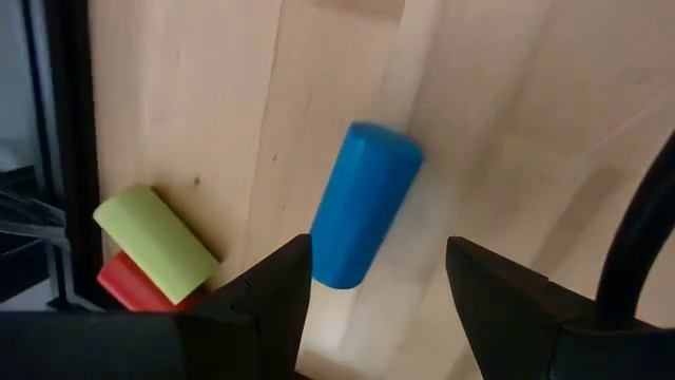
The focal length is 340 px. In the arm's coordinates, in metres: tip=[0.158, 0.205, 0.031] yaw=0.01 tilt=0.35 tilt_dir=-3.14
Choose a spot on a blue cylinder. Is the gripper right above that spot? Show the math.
Blue cylinder: pixel (363, 206)
Spot straight below the gripper: (386, 226)
Offset right in the image ≈ -0.008 m
Offset up in the image ≈ 0.009 m
Image right, in the arm's axes = (cos(yaw), sin(yaw)) = (cos(0.01), sin(0.01)) = (1.000, 0.010)
Image up, in the arm's axes = (-sin(yaw), cos(yaw)) = (-0.010, 1.000)
Move = offset right × image right + offset up × image up = -0.008 × (1.000, 0.010) + 0.009 × (-0.010, 1.000) = (-0.008, 0.009) m
Target = tip + move = (0.158, 0.205) + (-0.008, 0.009) = (0.150, 0.214) m
Length of the move = √((-0.008)² + 0.009²) = 0.012 m
Lined up (within 0.02 m)? 0.012 < 0.02, so yes
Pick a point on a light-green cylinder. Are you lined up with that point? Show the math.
Light-green cylinder: pixel (158, 243)
Spot straight below the gripper: (386, 226)
Offset right in the image ≈ -0.115 m
Offset up in the image ≈ -0.026 m
Image right, in the arm's axes = (cos(yaw), sin(yaw)) = (cos(0.01), sin(0.01)) = (1.000, 0.010)
Image up, in the arm's axes = (-sin(yaw), cos(yaw)) = (-0.010, 1.000)
Move = offset right × image right + offset up × image up = -0.115 × (1.000, 0.010) + (-0.026) × (-0.010, 1.000) = (-0.115, -0.027) m
Target = tip + move = (0.158, 0.205) + (-0.115, -0.027) = (0.043, 0.178) m
Length of the move = √((-0.115)² + (-0.027)²) = 0.118 m
Lined up (within 0.02 m)? 0.118 ≥ 0.02, so no
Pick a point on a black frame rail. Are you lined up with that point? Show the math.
Black frame rail: pixel (63, 158)
Spot straight below the gripper: (386, 226)
Offset right in the image ≈ -0.172 m
Offset up in the image ≈ 0.014 m
Image right, in the arm's axes = (cos(yaw), sin(yaw)) = (cos(0.01), sin(0.01)) = (1.000, 0.010)
Image up, in the arm's axes = (-sin(yaw), cos(yaw)) = (-0.010, 1.000)
Move = offset right × image right + offset up × image up = -0.172 × (1.000, 0.010) + 0.014 × (-0.010, 1.000) = (-0.172, 0.012) m
Target = tip + move = (0.158, 0.205) + (-0.172, 0.012) = (-0.014, 0.217) m
Length of the move = √((-0.172)² + 0.012²) = 0.172 m
Lined up (within 0.02 m)? 0.172 ≥ 0.02, so no
